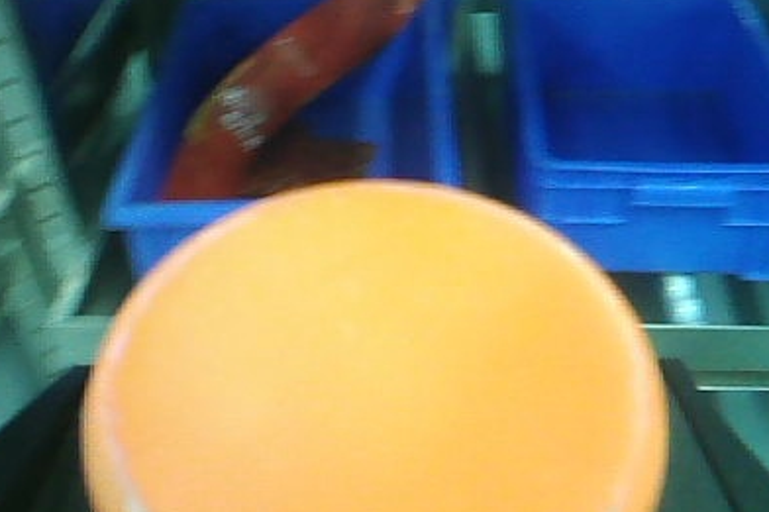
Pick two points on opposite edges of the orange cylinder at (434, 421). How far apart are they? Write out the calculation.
Actual size ≈ 4.9 cm
Edges: (81, 421), (667, 421)
Size in pixels = 667 - 81 = 586 px
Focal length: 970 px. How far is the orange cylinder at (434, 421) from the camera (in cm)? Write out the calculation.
Distance from the camera = focal length * actual size / size in pixels = 970 * 4.9 / 586 = 8.1 cm
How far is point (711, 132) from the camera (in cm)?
131.8
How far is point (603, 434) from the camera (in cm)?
7.7
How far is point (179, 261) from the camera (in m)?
0.093
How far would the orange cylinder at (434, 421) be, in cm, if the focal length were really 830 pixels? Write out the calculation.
Distance from the camera = focal length * actual size / size in pixels = 830 * 4.9 / 586 = 6.9 cm
